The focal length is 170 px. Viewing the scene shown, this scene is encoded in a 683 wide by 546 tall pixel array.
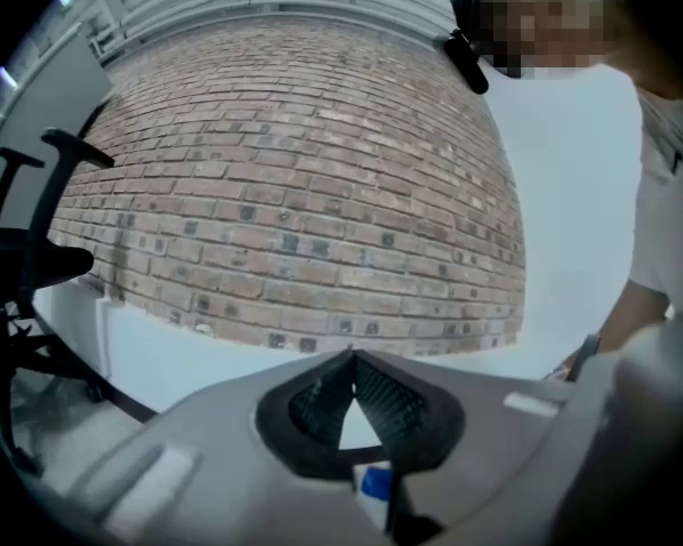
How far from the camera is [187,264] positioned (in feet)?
1.136

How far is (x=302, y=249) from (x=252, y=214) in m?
0.154

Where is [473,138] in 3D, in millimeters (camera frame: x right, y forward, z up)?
(631, 564, 636)

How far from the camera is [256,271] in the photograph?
379mm

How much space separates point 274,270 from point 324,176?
0.279 metres

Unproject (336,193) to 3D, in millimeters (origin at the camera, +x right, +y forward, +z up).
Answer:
(-14, 426, 209)

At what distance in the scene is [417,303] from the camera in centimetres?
45.2

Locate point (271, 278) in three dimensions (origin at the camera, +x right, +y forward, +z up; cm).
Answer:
(-16.4, 38.5, -1.3)

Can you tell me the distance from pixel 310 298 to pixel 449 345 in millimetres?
448

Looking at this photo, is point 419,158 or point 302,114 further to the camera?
point 419,158

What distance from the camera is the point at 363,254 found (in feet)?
1.413

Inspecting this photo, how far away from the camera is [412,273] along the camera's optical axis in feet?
1.490

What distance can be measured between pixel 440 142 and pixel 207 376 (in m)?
1.052

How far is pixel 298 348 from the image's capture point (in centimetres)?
38.6

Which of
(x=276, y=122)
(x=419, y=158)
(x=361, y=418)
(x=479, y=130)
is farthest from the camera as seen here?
(x=479, y=130)

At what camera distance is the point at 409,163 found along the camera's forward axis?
0.476 meters

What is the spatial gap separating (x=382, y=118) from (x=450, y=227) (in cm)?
45.2

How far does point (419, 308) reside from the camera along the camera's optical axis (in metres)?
0.453

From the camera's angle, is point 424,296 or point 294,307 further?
point 424,296

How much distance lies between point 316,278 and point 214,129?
573mm

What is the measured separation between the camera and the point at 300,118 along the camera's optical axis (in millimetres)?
417

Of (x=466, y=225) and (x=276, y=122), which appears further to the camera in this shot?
(x=466, y=225)

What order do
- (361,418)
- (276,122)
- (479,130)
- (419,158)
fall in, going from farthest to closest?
(479,130) > (419,158) > (276,122) > (361,418)
